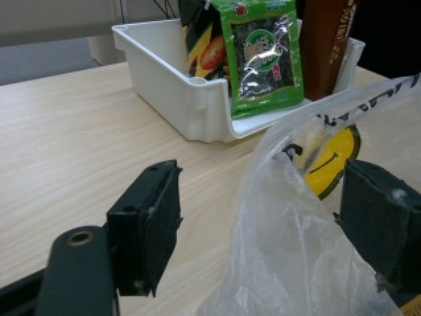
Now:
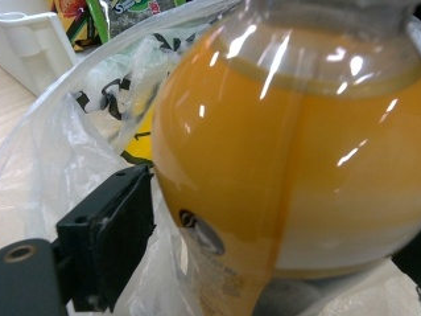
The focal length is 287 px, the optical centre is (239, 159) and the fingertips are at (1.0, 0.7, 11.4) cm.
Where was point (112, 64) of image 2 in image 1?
[290, 134]
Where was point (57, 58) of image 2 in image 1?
[215, 111]
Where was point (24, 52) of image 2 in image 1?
[197, 106]
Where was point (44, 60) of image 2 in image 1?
[203, 111]
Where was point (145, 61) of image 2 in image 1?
[312, 133]
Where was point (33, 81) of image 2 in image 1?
[187, 124]
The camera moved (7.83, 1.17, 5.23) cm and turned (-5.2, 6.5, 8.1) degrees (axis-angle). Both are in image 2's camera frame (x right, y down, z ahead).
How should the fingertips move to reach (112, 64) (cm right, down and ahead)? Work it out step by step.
Match in image 1: (290, 134)
Lens distortion: small
Without the rotation = (290, 134) rotated by (5.2, -6.5, -8.1) degrees = (252, 103)
Shift in x = 252 - 112 = 140 px
Pixels from centre = 252 - 239 = 13 px
Depth = (focal length * move right - pixels from centre * move ahead) / shift = (287 * 7.83 - 13 * 5.23) / 140 = (2247.21 - 67.99) / 140 = 2179.22 / 140 = 15.6 cm
Right of the camera = (x - centre x) * depth / focal length = (112 - 239) * 15.6 / 287 = -6.9 cm
Down from the camera = (y - centre y) * depth / focal length = (64 - 159) * 15.6 / 287 = -5.2 cm
From the fingertips = (right, down, depth) - fingertips = (-6.9, -5.2, 15.6) - (1.0, 0.7, 11.4) = (-7.9, -5.9, 4.2) cm
Between the fingers? no
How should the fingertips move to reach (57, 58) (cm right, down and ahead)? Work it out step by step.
Match in image 1: (215, 111)
Lens distortion: small
Without the rotation = (215, 111) rotated by (5.2, -6.5, -8.1) degrees = (172, 89)
Shift in x = 172 - 57 = 115 px
Pixels from centre = 172 - 239 = -67 px
Depth = (focal length * move right - pixels from centre * move ahead) / shift = (287 * 7.83 - (-67) * 5.23) / 115 = (2247.21 - (-350.41)) / 115 = 2597.62 / 115 = 22.6 cm
Right of the camera ≈ -14.5 cm
Down from the camera ≈ -8.0 cm
From the fingertips = (right, down, depth) - fingertips = (-14.5, -8.0, 22.6) - (1.0, 0.7, 11.4) = (-15.5, -8.7, 11.2) cm
Between the fingers? no
